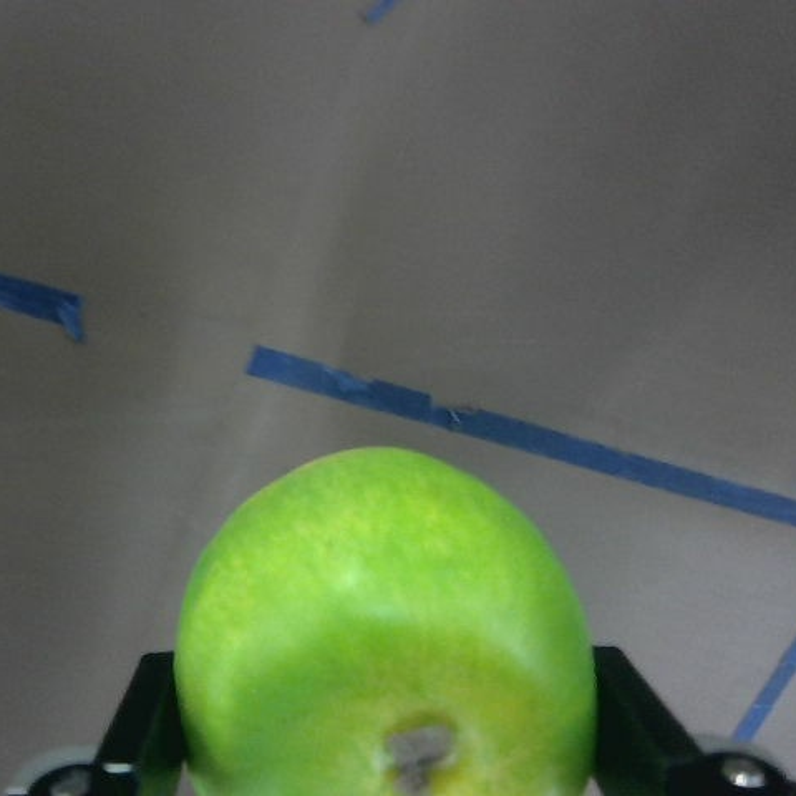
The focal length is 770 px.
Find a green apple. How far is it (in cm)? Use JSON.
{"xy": [385, 639], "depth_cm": 12.6}
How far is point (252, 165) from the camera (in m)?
0.213
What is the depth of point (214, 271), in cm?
22.2
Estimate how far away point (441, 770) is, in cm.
12.9
